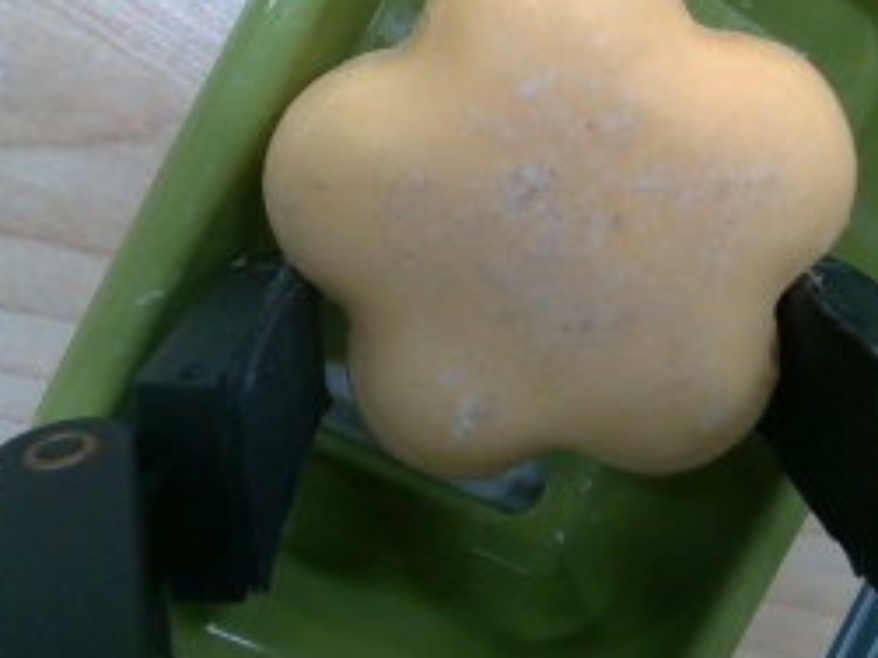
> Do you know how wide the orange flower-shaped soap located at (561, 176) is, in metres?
About 0.055 metres
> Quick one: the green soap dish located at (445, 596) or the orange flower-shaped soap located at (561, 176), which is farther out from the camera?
The green soap dish
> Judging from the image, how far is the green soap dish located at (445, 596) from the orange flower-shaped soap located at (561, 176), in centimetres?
About 7.6 centimetres
